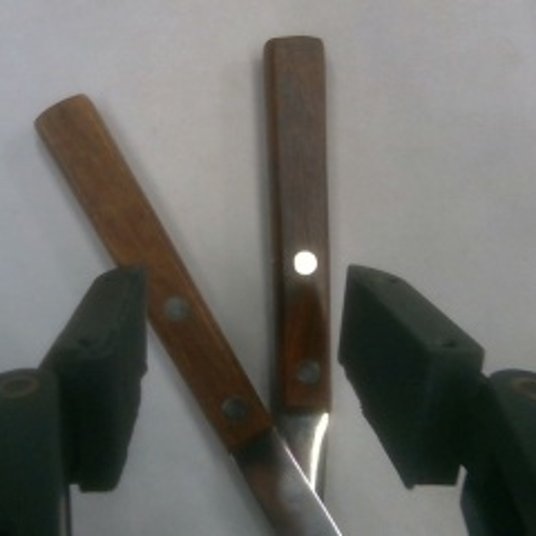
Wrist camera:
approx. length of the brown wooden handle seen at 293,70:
10 cm
